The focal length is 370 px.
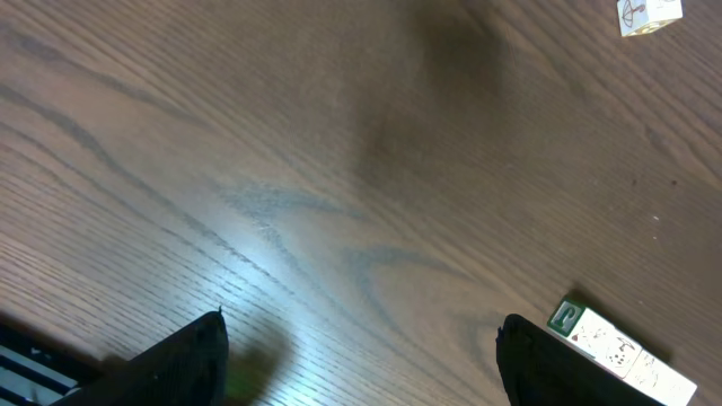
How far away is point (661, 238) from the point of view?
12.70 inches

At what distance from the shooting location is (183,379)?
74 millimetres

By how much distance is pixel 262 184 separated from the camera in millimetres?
290

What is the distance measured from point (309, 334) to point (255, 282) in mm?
61

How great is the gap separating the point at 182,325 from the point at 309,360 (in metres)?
0.105

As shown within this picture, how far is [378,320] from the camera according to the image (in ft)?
0.990

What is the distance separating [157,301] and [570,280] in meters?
0.343

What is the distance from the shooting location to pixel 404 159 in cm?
30.0

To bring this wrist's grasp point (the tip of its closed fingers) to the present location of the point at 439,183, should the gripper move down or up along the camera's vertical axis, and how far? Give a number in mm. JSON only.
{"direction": "up", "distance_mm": 51}

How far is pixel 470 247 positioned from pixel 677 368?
224 millimetres

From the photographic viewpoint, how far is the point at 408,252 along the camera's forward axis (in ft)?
0.992

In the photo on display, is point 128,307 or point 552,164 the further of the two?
point 552,164

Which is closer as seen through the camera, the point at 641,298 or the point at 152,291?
the point at 152,291

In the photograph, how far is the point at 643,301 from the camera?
0.323 m

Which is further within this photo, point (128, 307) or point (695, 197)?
point (695, 197)

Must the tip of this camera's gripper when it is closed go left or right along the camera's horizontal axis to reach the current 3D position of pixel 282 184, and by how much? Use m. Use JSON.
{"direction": "left", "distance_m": 0.063}

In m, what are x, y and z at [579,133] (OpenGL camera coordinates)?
(0.186, 0.061, -0.313)

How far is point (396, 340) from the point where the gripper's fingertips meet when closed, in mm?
225

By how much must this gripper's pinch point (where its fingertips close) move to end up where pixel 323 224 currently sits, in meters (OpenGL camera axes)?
(-0.032, 0.017, -0.200)

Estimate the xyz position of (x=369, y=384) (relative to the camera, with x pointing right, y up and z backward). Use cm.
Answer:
(0.5, -14.9, -30.3)

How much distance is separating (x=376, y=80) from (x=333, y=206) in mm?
108

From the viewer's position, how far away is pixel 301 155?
0.959 feet

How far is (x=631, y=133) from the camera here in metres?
0.317

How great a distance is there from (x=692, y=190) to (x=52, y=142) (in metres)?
0.534

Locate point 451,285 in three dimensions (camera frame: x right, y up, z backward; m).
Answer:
(0.074, -0.068, -0.306)
